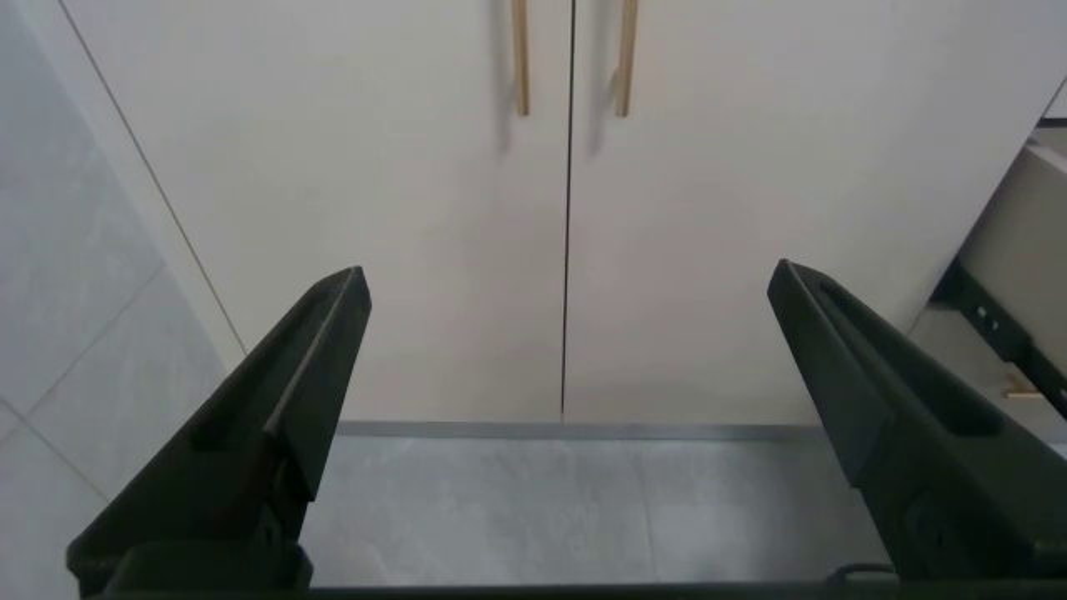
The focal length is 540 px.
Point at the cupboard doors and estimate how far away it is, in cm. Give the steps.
Position in the image: (701, 217)
Edges: (571, 211), (979, 211)
Size in pixels = 979 - 571 = 408 px
Physical size ≈ 40.9 cm
Distance = focal length · physical size / size in pixels = 540 · 40.9 / 408 = 54.1 cm
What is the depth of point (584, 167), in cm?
50.3
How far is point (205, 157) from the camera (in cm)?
49.9
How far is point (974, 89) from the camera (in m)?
0.448
